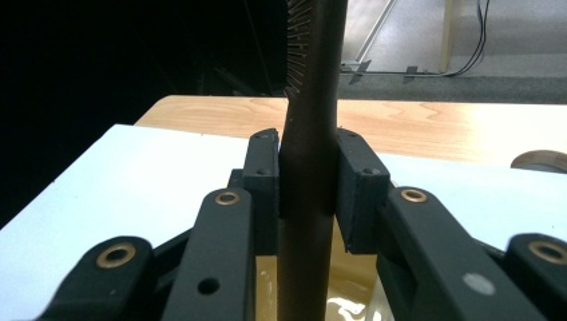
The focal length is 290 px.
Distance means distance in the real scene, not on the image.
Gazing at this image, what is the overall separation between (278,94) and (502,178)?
4.185 ft

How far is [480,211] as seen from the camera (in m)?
0.205

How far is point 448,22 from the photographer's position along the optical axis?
1265 millimetres

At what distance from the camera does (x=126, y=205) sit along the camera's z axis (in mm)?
327

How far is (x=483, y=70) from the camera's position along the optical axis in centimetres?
125.6

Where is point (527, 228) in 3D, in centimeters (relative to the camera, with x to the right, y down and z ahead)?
(16.1, 4.4, 18.9)

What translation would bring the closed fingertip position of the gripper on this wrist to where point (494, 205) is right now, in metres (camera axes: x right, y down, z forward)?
(0.142, 0.023, 0.093)

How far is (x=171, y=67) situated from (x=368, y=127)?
1.183 meters

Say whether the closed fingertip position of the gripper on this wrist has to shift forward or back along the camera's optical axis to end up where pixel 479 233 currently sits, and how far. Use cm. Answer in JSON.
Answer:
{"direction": "forward", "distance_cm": 8.3}

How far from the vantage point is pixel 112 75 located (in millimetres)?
1057

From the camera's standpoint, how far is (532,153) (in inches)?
9.63

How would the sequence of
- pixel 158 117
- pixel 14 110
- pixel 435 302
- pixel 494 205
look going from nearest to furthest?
pixel 435 302 → pixel 494 205 → pixel 158 117 → pixel 14 110

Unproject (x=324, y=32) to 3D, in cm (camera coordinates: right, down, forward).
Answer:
(1.3, -3.9, 8.7)

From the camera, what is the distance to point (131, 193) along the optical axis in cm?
33.9

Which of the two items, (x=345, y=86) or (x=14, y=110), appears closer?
(x=14, y=110)

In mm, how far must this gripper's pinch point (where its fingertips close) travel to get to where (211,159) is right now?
241

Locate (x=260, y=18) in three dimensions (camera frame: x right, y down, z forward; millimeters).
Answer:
(-91, -585, 1182)

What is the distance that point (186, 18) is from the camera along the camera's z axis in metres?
1.228

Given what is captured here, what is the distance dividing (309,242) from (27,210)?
1.459ft

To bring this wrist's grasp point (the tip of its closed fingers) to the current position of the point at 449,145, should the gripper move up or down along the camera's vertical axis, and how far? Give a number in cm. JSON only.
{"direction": "up", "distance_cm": 2.4}

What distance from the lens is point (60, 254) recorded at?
0.305 metres

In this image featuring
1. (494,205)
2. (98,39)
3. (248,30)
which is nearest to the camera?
(494,205)

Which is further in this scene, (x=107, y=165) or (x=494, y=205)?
(x=107, y=165)

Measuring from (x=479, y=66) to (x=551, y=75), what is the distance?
249 mm

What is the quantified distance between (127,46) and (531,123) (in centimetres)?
123.9

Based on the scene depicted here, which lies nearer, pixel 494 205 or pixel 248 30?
pixel 494 205

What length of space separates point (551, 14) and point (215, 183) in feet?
6.019
